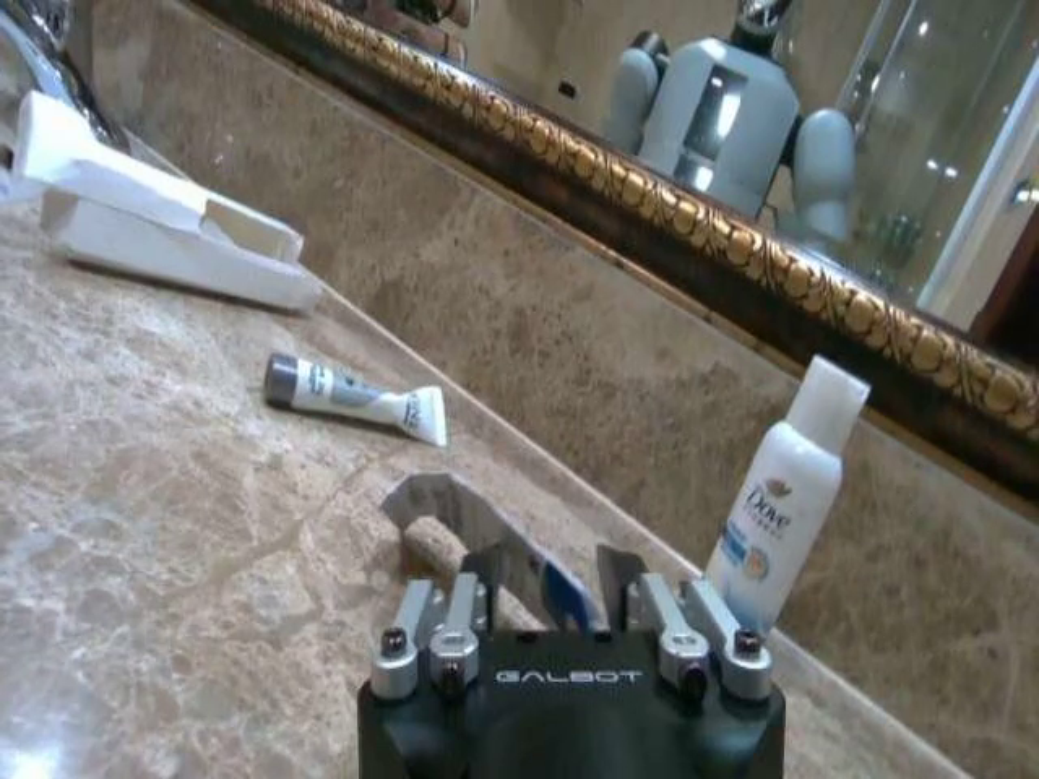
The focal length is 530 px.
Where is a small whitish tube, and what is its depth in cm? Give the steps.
Position in the image: (354, 396)
Opposite edges: (265, 373), (446, 419)
Span in the image = sqrt((446 - 265)^2 + (419 - 373)^2) = 187 px
Actual span ≈ 11.2 cm
Distance from the camera = focal length * actual span / span in the image = 530 * 11.2 / 187 = 31.7 cm
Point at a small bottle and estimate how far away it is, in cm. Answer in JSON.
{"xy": [781, 497], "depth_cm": 25.2}
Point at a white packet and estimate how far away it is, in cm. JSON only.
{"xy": [171, 237], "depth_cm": 34.7}
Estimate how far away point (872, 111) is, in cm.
185.1
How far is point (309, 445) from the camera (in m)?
0.29
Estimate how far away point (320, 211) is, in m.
0.49
